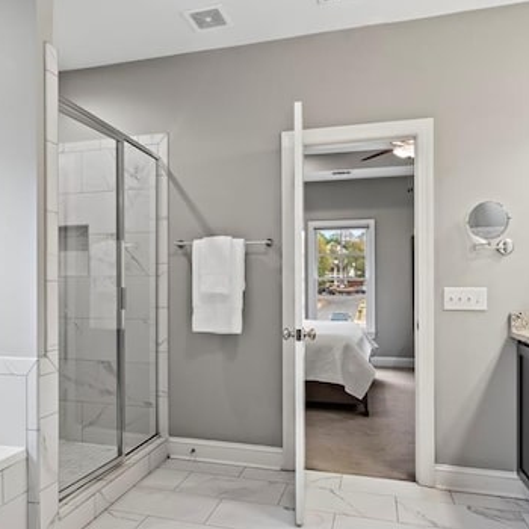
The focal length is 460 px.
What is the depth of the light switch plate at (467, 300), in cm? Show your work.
Edges: (442, 298), (487, 298)
Physical size ≈ 24.8 cm
Apparent size = 487 - 442 = 45 px
Depth = focal length · physical size / apparent size = 460 · 24.8 / 45 = 253.5 cm
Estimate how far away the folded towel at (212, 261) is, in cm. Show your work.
Edges: (212, 236), (212, 294)
Physical size ≈ 36.2 cm
Apparent size = 294 - 236 = 58 px
Depth = focal length · physical size / apparent size = 460 · 36.2 / 58 = 287.1 cm
